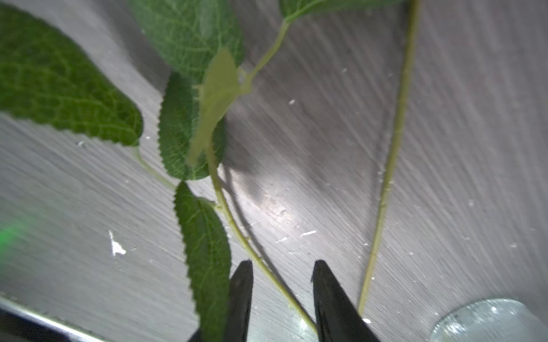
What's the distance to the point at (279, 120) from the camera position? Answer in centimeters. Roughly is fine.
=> 10
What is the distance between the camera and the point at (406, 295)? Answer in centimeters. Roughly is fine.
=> 16
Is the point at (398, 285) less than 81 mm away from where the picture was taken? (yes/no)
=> no
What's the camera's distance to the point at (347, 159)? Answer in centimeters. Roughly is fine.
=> 11
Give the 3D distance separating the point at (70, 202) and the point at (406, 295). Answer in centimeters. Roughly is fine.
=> 25
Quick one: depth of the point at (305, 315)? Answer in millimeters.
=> 166
